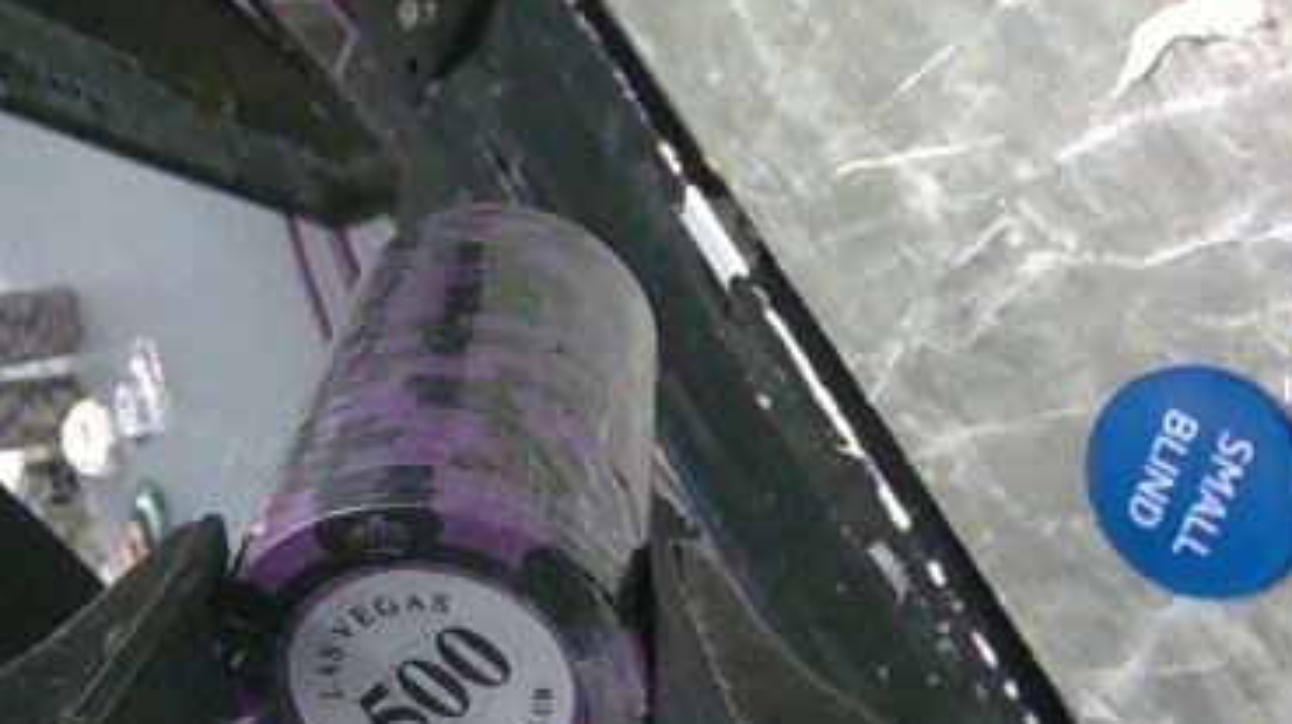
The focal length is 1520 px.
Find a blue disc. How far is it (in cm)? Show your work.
Position in the image: (1199, 452)
Opposite edges: (1168, 367), (1231, 597)
Size in the image = √((1231 − 1168)² + (597 − 367)²) = 238 px
Physical size ≈ 4.9 cm
Distance from the camera = focal length × physical size ÷ size in the image = 1520 × 4.9 ÷ 238 = 31.3 cm
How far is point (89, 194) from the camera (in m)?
0.799
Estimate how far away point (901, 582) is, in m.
0.385
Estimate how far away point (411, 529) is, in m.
0.125
